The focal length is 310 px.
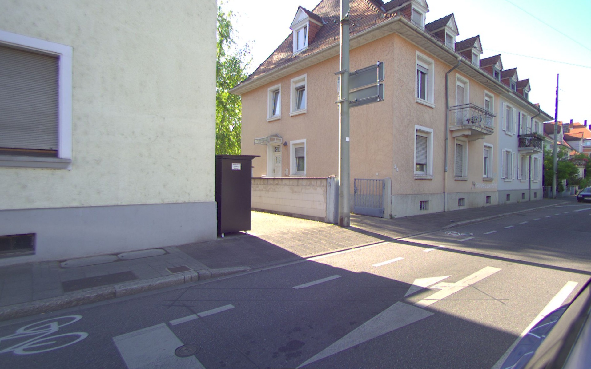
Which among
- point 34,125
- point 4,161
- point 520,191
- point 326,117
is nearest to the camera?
point 4,161

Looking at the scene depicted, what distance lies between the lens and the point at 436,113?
47.0 ft

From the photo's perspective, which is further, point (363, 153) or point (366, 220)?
point (363, 153)

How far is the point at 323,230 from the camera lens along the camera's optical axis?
868cm

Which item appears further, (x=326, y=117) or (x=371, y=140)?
(x=326, y=117)

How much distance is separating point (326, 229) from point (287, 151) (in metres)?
8.95

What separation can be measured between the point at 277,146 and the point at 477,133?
11.2 metres

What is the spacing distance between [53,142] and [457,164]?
1710 centimetres

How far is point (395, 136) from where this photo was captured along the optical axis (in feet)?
40.0

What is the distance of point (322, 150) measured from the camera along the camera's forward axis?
15.1m

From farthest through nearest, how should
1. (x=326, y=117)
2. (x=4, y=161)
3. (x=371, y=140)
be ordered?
(x=326, y=117) → (x=371, y=140) → (x=4, y=161)

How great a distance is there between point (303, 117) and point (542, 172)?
81.8 ft

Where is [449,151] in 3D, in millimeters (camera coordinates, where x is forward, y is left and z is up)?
(15421, -7992, 1417)

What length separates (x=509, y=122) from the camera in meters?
22.2

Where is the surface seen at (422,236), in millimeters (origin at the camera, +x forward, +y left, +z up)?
(8706, -3738, -1518)

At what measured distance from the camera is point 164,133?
6.49 meters

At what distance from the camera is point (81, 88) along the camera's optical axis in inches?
218

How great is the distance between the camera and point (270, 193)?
12.6 meters

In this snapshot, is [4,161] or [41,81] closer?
[4,161]

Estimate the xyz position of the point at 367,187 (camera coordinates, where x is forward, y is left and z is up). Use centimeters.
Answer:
(1306, -322, -28)

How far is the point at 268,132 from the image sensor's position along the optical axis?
61.1 ft

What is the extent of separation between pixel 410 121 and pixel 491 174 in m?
10.6

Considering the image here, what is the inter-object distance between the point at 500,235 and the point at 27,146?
11.4 meters
